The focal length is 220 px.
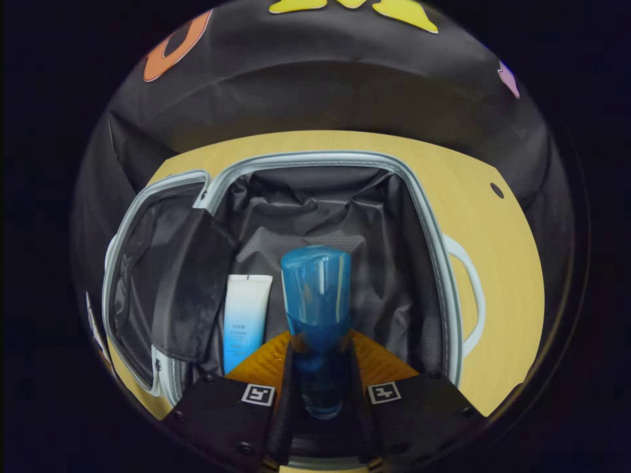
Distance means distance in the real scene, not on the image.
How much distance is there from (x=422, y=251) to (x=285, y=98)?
20.27 inches

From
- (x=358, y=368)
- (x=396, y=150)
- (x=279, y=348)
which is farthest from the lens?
(x=396, y=150)

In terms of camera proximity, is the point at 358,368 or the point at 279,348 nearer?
the point at 358,368

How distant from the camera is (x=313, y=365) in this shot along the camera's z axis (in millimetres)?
101

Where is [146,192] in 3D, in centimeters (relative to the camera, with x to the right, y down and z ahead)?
(-34.9, -11.5, 33.9)

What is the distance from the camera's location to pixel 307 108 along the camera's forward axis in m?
0.466

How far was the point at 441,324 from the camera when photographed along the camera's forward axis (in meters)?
0.139

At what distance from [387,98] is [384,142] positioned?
0.153 m

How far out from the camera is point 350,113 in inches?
18.81

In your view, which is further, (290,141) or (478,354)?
(290,141)

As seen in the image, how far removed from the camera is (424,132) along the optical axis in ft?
1.620

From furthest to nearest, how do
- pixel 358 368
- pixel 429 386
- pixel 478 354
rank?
1. pixel 478 354
2. pixel 358 368
3. pixel 429 386

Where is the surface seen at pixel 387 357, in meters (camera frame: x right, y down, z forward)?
(0.038, 0.070, 0.091)

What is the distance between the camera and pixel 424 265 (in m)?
0.180

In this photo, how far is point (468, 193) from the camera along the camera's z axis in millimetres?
347

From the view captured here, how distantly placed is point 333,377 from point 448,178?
443 millimetres

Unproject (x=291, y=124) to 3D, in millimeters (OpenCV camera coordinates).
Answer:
(-63, -341, 503)

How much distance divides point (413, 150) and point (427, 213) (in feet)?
1.072

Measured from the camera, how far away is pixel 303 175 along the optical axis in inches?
10.49

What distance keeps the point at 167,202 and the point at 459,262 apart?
0.510 m

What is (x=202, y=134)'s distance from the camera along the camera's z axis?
435mm

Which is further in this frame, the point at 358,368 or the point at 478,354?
the point at 478,354

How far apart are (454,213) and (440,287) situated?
0.229 m
